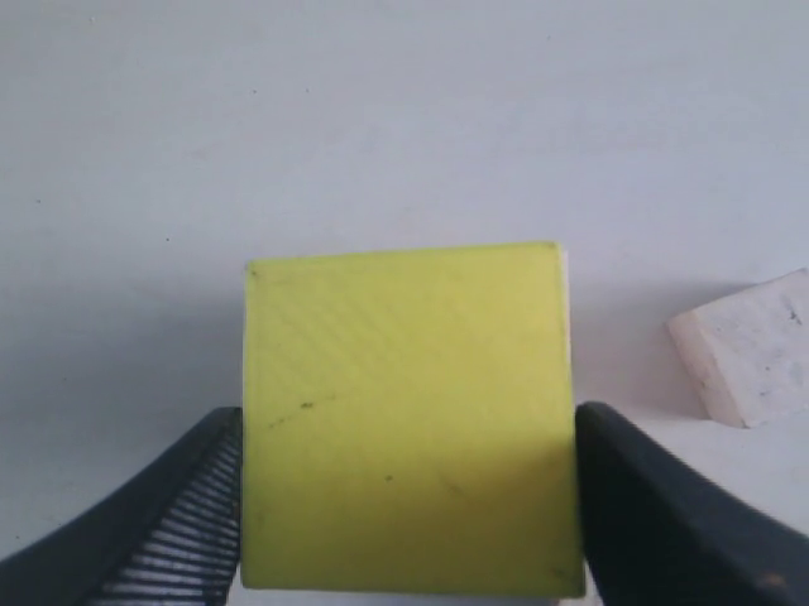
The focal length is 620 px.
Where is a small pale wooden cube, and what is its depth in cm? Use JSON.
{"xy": [742, 344], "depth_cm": 19.6}
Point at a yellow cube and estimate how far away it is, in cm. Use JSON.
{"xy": [411, 463], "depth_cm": 10.8}
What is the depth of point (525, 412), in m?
0.107
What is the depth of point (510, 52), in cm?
26.8
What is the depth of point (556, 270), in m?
0.110
